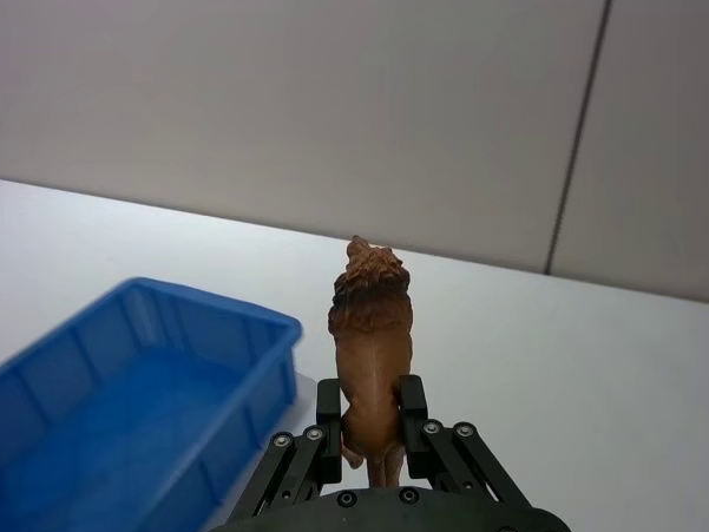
<question>Quick check: how far is the lion doll at [369, 321] from pixel [302, 306] (metres)? Answer in JSON.</question>
<answer>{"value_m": 0.325}</answer>
<question>Does the lion doll at [369, 321] lie beyond 0.3 m of the camera? Answer in JSON.</question>
<answer>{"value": false}</answer>
<question>I need to know: is pixel [60, 484] nearer the camera than pixel [496, 268] is? Answer in JSON.</question>
<answer>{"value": true}</answer>
<question>Which sits further from the lens, pixel [302, 306] or pixel [418, 424]? Answer in JSON.</question>
<answer>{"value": "pixel [302, 306]"}</answer>
<question>Checking: how far is pixel [578, 488] from my camera right now (metres)? Answer in JSON.</question>
<answer>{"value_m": 0.306}</answer>
<question>How far away from the viewer does pixel [192, 83] sit (metres)? Answer in JSON.</question>
<answer>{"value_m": 0.573}</answer>
<question>Distance of pixel [8, 468] from the lens (metres)? Answer in JSON.</question>
<answer>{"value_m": 0.327}</answer>
